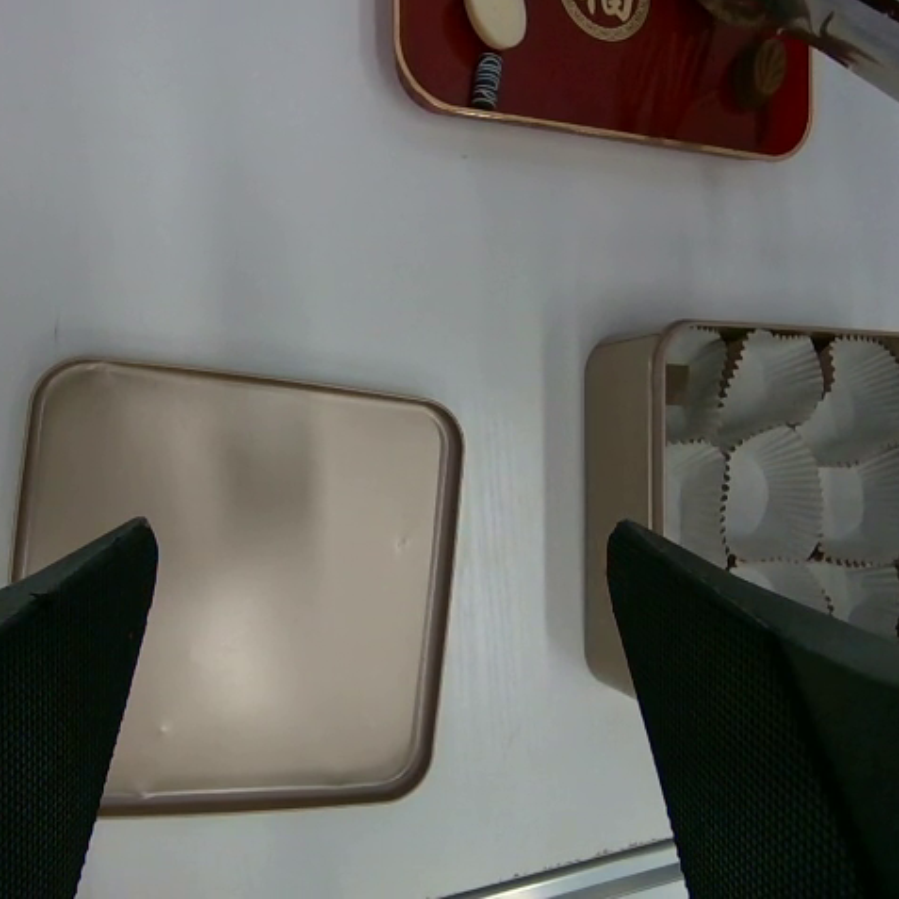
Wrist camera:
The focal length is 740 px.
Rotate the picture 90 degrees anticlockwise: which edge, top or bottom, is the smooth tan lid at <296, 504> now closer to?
bottom
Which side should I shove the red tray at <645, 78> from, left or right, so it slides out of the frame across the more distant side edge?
right
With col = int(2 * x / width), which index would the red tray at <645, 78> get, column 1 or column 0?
column 1
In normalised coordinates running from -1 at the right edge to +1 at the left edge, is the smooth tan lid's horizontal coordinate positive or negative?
positive
